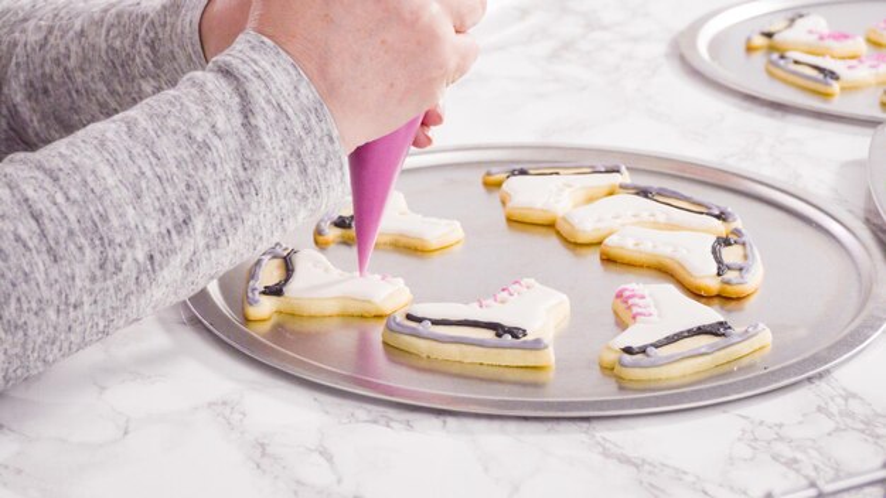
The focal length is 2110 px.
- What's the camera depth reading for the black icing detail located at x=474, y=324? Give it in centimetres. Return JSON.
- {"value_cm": 100.2}
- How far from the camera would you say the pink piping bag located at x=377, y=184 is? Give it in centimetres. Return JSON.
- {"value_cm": 98.9}
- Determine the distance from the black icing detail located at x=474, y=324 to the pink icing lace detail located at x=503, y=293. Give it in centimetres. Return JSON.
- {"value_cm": 3.9}
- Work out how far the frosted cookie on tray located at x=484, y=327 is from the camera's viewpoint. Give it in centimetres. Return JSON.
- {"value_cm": 100.1}
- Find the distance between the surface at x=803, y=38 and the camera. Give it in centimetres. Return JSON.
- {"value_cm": 145.7}
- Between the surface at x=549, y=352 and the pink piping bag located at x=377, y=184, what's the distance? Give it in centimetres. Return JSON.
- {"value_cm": 11.3}
